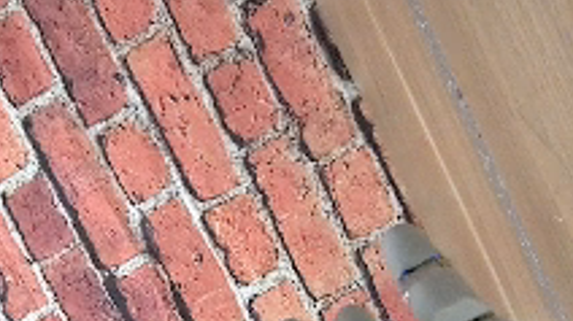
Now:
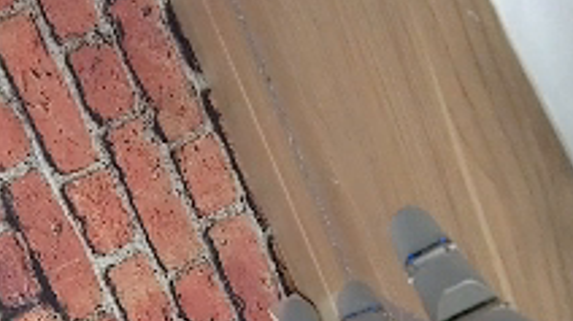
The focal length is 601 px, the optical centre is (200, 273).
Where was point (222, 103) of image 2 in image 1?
[376, 113]
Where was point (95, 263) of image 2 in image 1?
[239, 293]
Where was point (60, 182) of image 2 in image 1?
[201, 209]
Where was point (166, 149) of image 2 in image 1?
[312, 168]
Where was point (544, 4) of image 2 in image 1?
out of view
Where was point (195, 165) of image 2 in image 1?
[346, 183]
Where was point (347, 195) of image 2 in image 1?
out of view
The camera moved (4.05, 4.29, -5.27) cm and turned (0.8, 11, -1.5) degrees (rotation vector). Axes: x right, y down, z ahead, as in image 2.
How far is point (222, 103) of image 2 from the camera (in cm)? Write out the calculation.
Same point in image 1: (376, 113)
Lens distortion: small, but non-square pixels can throw off triangulation
Depth by eye ≈ 69.5 cm
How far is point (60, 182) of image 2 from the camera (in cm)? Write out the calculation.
Same point in image 1: (201, 209)
Lens distortion: small, but non-square pixels can throw off triangulation
Depth by eye ≈ 73.5 cm
